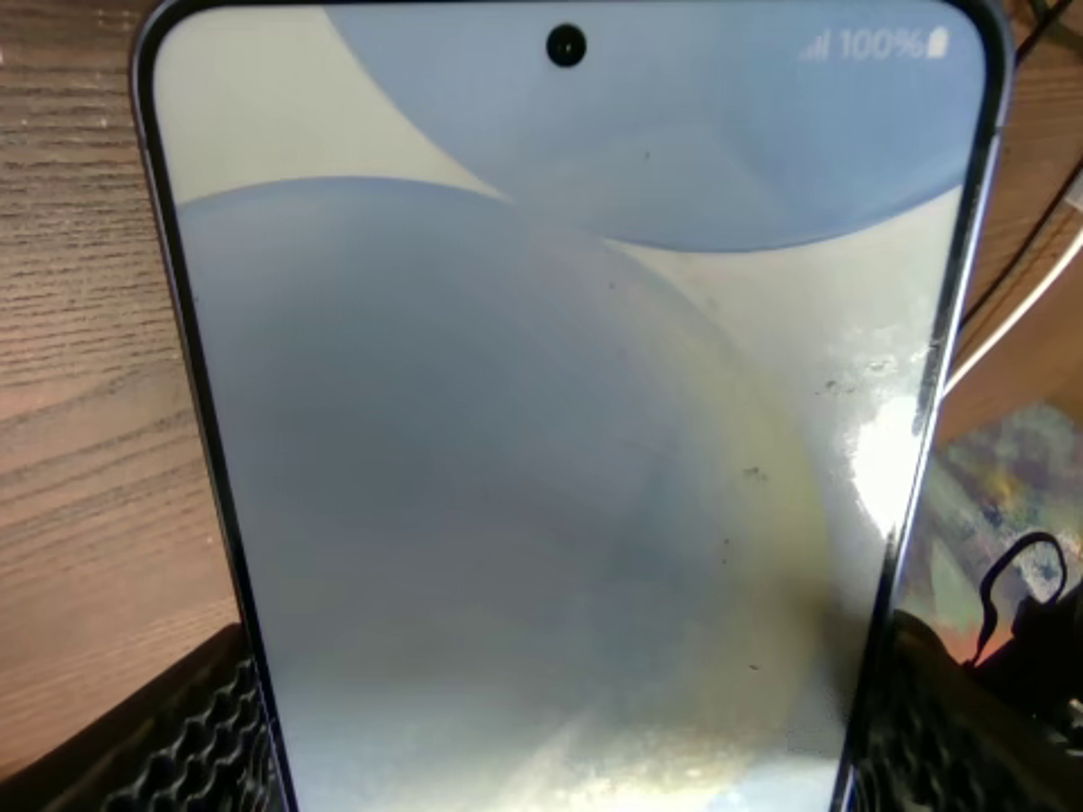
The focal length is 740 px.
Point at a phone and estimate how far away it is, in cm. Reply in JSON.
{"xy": [558, 452], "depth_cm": 7.8}
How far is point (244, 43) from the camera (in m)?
0.063
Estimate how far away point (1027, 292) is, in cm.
51.3
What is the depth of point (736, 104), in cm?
6.5
